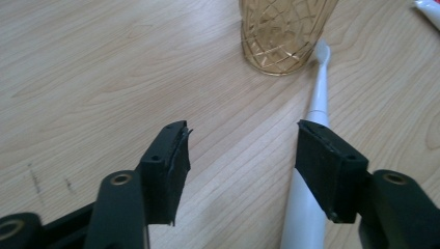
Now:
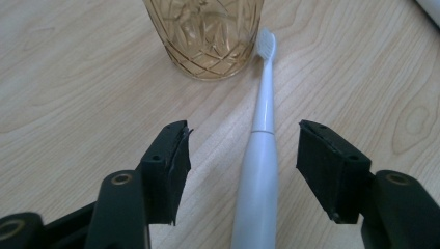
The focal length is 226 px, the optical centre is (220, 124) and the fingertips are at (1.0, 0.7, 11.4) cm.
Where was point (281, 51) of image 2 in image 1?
[332, 61]
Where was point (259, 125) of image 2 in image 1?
[316, 107]
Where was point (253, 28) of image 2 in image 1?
[317, 37]
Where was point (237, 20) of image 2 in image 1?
[309, 25]
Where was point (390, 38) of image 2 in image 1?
[424, 62]
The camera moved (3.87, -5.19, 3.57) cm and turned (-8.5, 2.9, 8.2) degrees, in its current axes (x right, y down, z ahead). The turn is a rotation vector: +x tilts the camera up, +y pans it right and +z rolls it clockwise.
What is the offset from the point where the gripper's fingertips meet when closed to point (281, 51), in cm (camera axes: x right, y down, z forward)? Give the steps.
Match in image 1: (332, 61)
Lens distortion: small
With the camera's turn undone = (332, 61) rotated by (8.5, -2.9, -8.2) degrees = (311, 10)
Disparity in y = 10 − 51 = -41 px
Pixels from centre = 10 − 124 = -114 px
Depth = (focal length × move down − pixels from centre × move ahead) / disparity = (226 × (-5.19) − (-114) × 3.57) / (-41) = (-1172.94 − (-406.98)) / (-41) = -765.96 / (-41) = 18.7 cm
Right of the camera = (x − centre x) × depth / focal length = (281 − 220) × 18.7 / 226 = 5.0 cm
Down from the camera = (y − centre y) × depth / focal length = (51 − 124) × 18.7 / 226 = -6.0 cm
Offset = (right, down, depth) − fingertips = (5.0, -6.0, 18.7) − (1.0, 0.7, 11.4) = (4.0, -6.7, 7.3) cm
Is that point where the fingertips would close? no
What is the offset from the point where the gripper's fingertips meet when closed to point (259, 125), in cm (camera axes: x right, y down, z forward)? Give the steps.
Match in image 1: (316, 107)
Lens distortion: small
With the camera's turn undone = (316, 107) rotated by (8.5, -2.9, -8.2) degrees = (299, 60)
Disparity in y = 60 − 125 = -65 px
Pixels from centre = 60 − 124 = -64 px
Depth = (focal length × move down − pixels from centre × move ahead) / disparity = (226 × (-5.19) − (-64) × 3.57) / (-65) = (-1172.94 − (-228.48)) / (-65) = -944.46 / (-65) = 14.5 cm
Right of the camera = (x − centre x) × depth / focal length = (259 − 220) × 14.5 / 226 = 2.5 cm
Down from the camera = (y − centre y) × depth / focal length = (125 − 124) × 14.5 / 226 = 0.1 cm
Offset = (right, down, depth) − fingertips = (2.5, 0.1, 14.5) − (1.0, 0.7, 11.4) = (1.5, -0.6, 3.1) cm
Is that point where the fingertips would close? no
